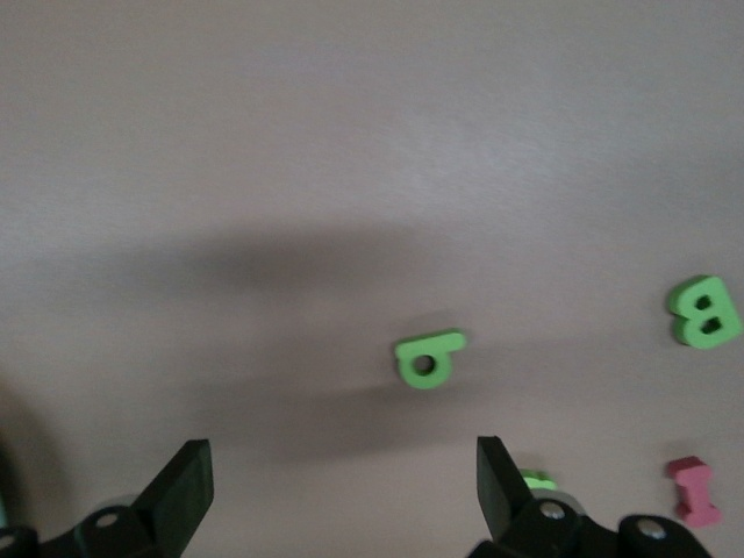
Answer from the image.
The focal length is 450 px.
- Along the approach direction, how far must the gripper still advance to reach the green letter at (709, 322)?
[A] 0.050 m [B] 0.096 m
- A
- Which way is the green letter at (709, 322) from the fingertips, left or right, and how far?
[A] 0.170 m to the left [B] 0.170 m to the right
- B
